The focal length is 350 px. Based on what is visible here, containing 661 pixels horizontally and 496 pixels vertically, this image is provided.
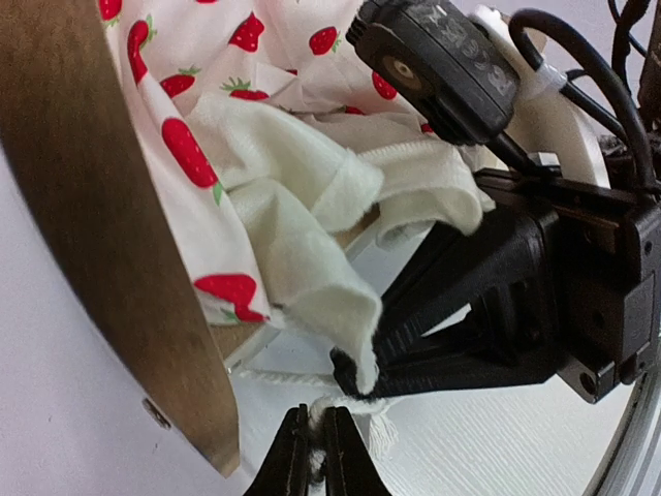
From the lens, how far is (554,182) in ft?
0.318

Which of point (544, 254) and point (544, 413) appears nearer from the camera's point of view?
point (544, 254)

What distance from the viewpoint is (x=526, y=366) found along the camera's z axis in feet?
0.333

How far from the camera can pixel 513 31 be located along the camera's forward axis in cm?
7.2

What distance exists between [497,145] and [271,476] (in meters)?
0.111

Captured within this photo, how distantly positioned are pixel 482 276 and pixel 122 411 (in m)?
0.201

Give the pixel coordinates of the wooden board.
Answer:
(114,239)

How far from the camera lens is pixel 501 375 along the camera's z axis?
0.107 meters

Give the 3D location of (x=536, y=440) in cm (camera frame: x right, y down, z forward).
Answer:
(15.1, 13.9, 18.8)

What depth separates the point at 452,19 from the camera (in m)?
0.077

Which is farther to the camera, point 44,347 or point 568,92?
point 44,347

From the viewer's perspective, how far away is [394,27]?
0.077 m

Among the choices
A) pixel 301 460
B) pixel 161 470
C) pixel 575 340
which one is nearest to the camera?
pixel 301 460

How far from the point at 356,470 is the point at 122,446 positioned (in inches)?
6.61

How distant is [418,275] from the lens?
0.111 m

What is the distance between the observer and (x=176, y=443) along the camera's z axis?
0.541 feet

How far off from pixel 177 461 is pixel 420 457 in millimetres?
142

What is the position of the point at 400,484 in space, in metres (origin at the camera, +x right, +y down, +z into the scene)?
(0.046, 0.140, 0.168)

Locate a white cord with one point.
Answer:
(378, 431)
